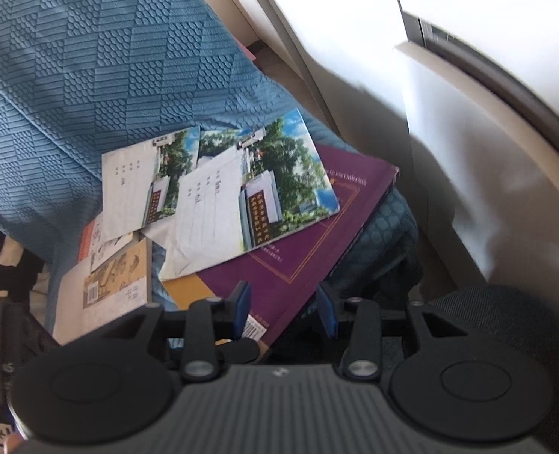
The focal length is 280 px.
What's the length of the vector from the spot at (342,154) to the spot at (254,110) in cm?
17.7
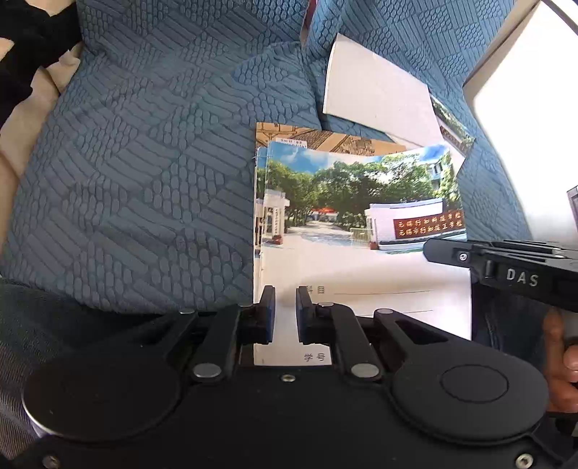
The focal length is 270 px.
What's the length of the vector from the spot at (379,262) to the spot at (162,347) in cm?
16.6
